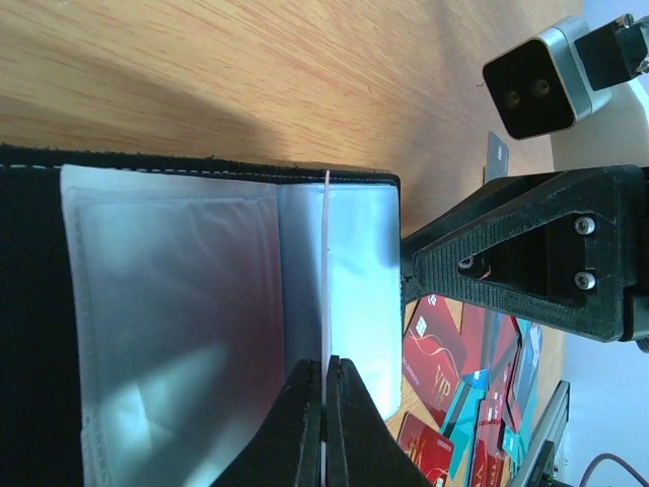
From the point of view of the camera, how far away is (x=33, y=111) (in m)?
0.074

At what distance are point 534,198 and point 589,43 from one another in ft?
0.216

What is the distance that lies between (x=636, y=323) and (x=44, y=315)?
186mm

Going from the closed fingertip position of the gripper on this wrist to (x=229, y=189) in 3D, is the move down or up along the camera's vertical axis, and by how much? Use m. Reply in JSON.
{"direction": "up", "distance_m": 0.047}

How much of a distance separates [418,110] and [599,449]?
80.0 centimetres

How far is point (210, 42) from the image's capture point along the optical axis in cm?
10.3

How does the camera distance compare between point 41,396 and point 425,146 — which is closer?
point 41,396

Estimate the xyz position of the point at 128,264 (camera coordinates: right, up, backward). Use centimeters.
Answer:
(-4.0, -0.5, -8.3)

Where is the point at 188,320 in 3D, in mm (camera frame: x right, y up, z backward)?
(-32, -19, -95)

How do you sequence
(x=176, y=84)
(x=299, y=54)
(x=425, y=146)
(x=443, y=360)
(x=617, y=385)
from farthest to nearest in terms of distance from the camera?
(x=617, y=385) > (x=443, y=360) > (x=425, y=146) > (x=299, y=54) > (x=176, y=84)

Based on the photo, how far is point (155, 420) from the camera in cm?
8.9

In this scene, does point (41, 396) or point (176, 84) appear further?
point (176, 84)

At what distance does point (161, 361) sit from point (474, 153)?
0.238 m

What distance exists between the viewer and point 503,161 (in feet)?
1.046

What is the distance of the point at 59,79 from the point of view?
0.077 metres

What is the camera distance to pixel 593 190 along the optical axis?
0.144 metres

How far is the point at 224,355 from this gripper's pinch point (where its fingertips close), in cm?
2.8

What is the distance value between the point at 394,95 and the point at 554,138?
8.3 centimetres

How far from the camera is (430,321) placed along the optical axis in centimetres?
21.8

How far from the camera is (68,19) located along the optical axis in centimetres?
7.8

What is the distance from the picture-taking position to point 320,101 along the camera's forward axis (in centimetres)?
13.9

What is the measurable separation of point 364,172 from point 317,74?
0.039 m

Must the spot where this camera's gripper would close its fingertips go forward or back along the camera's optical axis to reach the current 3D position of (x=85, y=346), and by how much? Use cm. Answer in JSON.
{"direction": "back", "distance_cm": 1.7}

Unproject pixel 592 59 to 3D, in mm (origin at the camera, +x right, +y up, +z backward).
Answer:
(107, 71, -155)

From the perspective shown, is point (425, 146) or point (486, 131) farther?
point (486, 131)

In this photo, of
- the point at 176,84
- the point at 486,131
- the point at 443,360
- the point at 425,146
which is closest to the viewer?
the point at 176,84

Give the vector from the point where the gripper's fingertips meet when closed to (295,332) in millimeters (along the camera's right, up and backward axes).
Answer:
(-9, 5, -28)
